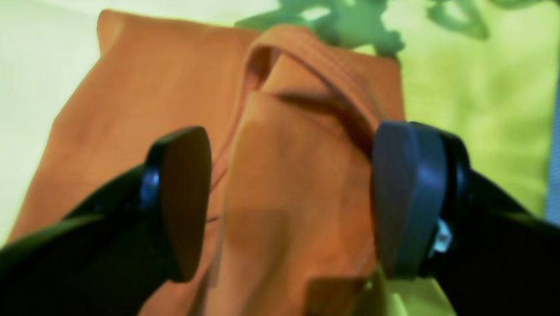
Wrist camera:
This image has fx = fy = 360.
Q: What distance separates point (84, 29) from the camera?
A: Approx. 259 millimetres.
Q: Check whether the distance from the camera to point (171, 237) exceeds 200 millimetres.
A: No.
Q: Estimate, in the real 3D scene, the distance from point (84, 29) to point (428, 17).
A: Approx. 232 millimetres.
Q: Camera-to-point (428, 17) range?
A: Approx. 241 millimetres.
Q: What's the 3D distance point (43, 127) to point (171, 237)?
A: Approx. 195 millimetres.
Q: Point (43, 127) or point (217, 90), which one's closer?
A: Point (217, 90).
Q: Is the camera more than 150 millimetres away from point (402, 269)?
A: No.
